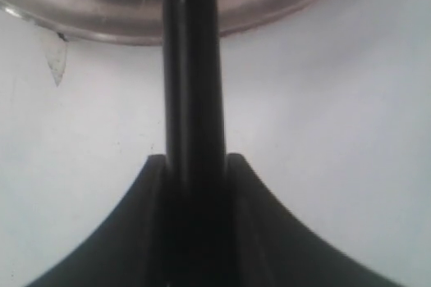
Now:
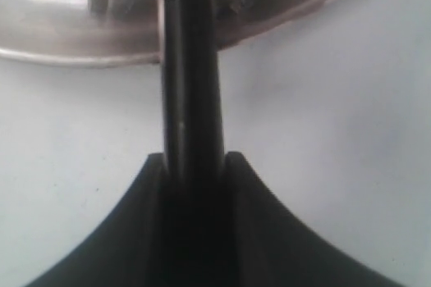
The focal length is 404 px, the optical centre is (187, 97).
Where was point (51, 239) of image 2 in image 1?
[113, 190]
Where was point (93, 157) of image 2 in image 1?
[151, 122]
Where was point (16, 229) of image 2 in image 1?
[85, 180]
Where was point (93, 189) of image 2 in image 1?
[150, 149]
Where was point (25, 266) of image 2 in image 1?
[90, 212]
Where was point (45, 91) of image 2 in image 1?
[116, 67]
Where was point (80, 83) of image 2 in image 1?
[143, 61]
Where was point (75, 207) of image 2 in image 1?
[134, 164]
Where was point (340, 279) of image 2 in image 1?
on the gripper
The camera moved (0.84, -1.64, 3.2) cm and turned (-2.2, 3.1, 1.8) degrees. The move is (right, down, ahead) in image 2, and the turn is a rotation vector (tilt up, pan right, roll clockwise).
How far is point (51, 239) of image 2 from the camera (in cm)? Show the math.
In image 1: (113, 190)
Lens distortion: small
Corrected for the turn = (113, 190) rotated by (2.2, -3.1, -1.8) degrees = (94, 177)
Shift in y = 177 − 239 = -62 px
Pixels from centre = 177 − 97 = 80 px
Depth = (focal length × move down − pixels from centre × move ahead) ÷ shift = (404 × (-1.64) − 80 × 3.2) ÷ (-62) = (-662.56 − 256) ÷ (-62) = -918.56 ÷ (-62) = 14.8 cm
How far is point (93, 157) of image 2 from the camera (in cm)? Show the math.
In image 1: (151, 122)
Lens distortion: small
Corrected for the turn = (151, 122) rotated by (2.2, -3.1, -1.8) degrees = (129, 108)
Shift in y = 108 − 157 = -49 px
Pixels from centre = 108 − 97 = 11 px
Depth = (focal length × move down − pixels from centre × move ahead) ÷ shift = (404 × (-1.64) − 11 × 3.2) ÷ (-49) = (-662.56 − 35.2) ÷ (-49) = -697.76 ÷ (-49) = 14.2 cm
